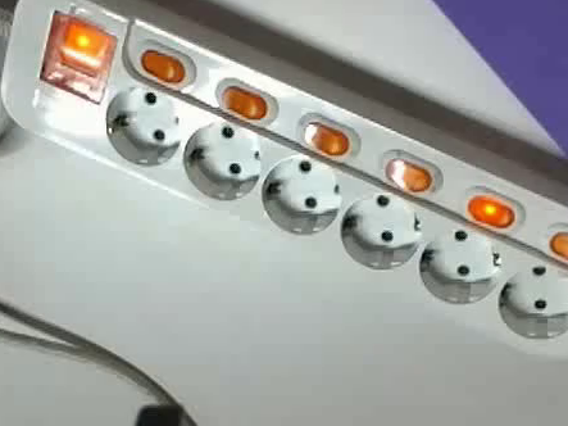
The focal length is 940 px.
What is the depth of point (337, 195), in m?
0.47
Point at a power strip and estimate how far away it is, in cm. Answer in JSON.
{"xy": [137, 85], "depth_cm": 44.9}
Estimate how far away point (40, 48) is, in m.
0.45
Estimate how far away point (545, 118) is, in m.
0.45
